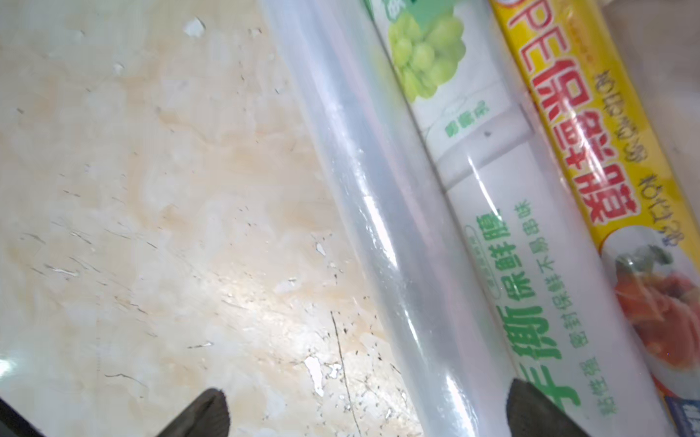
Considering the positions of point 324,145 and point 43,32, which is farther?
point 43,32

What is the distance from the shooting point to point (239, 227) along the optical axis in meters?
0.20

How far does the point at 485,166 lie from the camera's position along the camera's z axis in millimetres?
128

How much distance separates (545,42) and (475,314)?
0.360 feet

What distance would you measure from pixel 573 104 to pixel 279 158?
0.482 feet

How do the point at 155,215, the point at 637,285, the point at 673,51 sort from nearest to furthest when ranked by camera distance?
the point at 637,285, the point at 673,51, the point at 155,215

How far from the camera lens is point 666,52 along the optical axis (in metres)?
0.15

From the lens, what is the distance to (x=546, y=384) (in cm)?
12.8

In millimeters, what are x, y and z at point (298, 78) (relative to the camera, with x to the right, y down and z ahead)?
(-24, -61, 155)

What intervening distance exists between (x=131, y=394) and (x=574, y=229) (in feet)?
0.85

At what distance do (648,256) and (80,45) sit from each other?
1.070 ft

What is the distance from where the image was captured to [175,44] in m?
0.20

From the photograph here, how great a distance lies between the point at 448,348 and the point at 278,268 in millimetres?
103

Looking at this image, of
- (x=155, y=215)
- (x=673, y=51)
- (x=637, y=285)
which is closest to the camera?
(x=637, y=285)

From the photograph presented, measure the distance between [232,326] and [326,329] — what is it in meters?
0.06

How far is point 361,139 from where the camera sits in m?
0.14

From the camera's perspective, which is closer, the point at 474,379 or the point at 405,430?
the point at 474,379

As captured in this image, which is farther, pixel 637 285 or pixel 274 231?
pixel 274 231

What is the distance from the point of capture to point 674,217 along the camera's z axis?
12.2cm

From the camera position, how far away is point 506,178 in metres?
0.12

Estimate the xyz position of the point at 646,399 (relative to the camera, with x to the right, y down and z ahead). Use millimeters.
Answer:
(112, 64, 119)

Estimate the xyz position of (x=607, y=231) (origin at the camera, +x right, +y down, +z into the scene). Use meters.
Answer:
(0.106, 0.005, 0.129)

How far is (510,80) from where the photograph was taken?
128 mm
